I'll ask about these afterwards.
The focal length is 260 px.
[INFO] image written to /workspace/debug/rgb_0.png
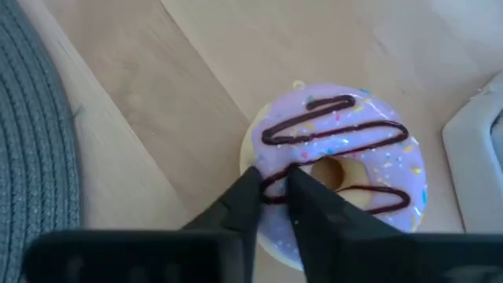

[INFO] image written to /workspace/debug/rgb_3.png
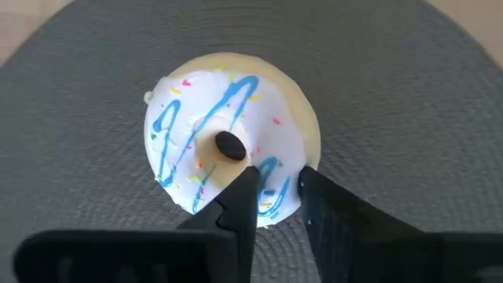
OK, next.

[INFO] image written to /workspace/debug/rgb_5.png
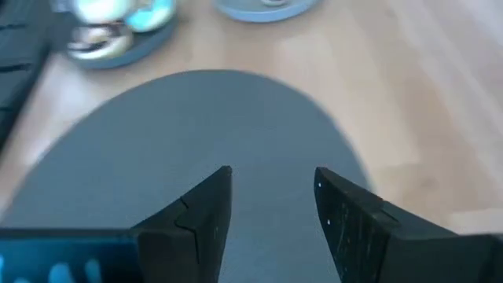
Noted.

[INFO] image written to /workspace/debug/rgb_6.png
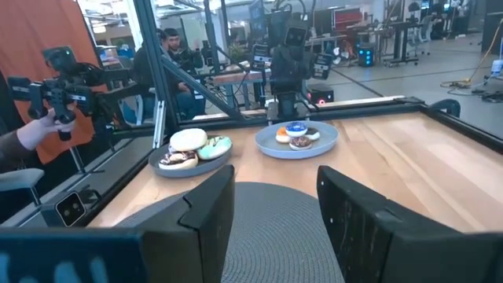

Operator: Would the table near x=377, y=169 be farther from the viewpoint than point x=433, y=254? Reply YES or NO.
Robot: YES
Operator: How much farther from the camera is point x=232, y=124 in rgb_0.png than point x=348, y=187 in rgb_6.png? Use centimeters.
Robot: 4.3 centimeters
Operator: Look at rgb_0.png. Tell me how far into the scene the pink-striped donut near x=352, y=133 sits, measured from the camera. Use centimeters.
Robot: 9.7 centimeters
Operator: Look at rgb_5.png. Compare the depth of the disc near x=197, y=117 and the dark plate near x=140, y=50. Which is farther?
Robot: the dark plate
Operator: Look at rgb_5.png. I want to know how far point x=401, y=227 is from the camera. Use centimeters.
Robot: 5.9 centimeters
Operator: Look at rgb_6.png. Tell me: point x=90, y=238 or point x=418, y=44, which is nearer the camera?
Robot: point x=90, y=238
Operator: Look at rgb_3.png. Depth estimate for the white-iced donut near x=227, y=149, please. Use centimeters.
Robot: 12.3 centimeters
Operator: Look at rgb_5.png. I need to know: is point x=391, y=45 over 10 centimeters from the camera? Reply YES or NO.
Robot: YES
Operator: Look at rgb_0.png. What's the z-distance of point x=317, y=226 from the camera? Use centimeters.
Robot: 7.0 centimeters
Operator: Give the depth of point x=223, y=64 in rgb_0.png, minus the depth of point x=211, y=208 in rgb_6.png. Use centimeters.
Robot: 6.3 centimeters
